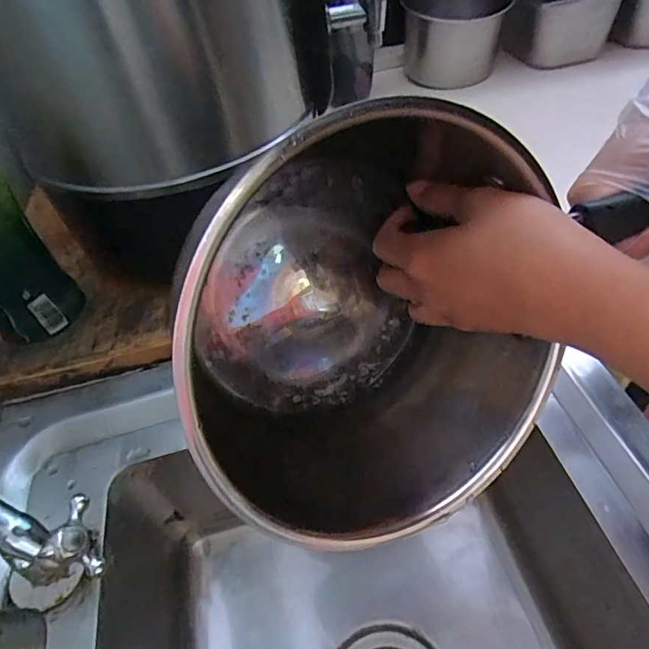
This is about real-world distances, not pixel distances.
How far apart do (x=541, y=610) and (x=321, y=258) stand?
37.1 cm

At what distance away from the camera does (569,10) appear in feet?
1.992

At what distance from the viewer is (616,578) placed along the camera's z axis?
0.294m

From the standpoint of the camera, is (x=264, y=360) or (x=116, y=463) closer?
(x=264, y=360)

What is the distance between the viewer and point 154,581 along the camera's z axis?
45.0cm

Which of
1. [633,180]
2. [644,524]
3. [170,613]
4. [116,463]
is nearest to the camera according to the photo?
[633,180]

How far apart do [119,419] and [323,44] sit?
1.255ft

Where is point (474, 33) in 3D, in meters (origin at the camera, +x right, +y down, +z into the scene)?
(0.204, -0.397, 0.616)

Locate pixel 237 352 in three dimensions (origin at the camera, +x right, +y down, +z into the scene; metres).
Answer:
(-0.049, 0.015, 0.271)

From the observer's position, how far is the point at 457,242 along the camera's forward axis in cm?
20.9

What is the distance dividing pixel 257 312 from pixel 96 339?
8.20 inches

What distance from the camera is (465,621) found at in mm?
424

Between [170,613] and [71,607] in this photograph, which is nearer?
[71,607]

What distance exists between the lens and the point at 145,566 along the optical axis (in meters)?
0.450

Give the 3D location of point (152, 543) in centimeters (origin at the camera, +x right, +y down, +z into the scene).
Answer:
(-16.2, 20.6, 45.9)

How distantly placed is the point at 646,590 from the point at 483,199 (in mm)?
242

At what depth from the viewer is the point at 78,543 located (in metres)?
0.276

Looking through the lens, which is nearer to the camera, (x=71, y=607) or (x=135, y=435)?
(x=71, y=607)

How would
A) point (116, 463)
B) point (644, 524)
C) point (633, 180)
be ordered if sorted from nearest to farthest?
1. point (633, 180)
2. point (644, 524)
3. point (116, 463)

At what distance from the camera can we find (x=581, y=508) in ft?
0.992

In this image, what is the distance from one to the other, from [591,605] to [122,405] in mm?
376

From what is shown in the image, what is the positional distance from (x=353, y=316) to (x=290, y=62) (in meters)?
0.464

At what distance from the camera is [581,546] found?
1.048 ft
